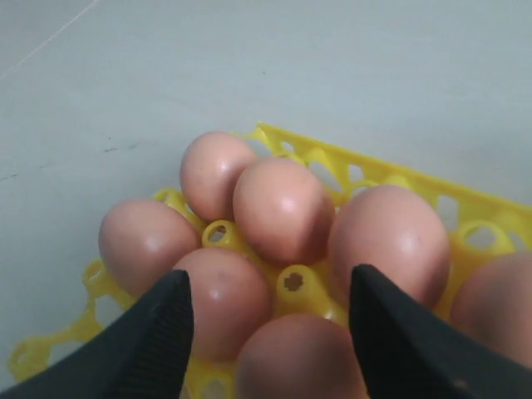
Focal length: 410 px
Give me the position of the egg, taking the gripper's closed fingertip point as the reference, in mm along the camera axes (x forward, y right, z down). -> -6, 7, 15
